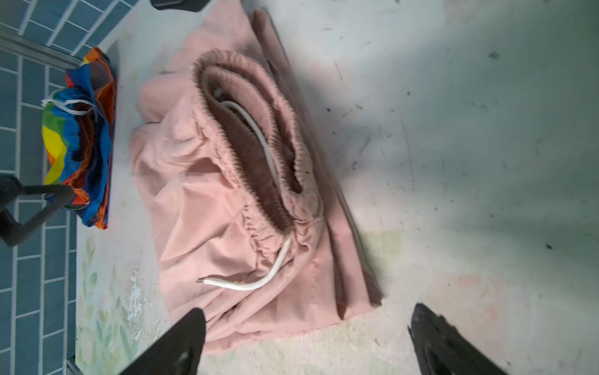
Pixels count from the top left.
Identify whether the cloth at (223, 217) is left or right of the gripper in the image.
Left.
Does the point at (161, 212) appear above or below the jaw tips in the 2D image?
Above.
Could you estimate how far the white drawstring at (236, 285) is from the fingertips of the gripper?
9.3 cm.
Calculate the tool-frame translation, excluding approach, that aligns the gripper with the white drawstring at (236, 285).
5.3 cm left / 4.9 cm down.
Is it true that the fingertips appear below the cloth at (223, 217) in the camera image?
Yes.
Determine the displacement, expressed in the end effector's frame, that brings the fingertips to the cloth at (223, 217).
7.6 cm left / 2.2 cm down / 11.0 cm forward.
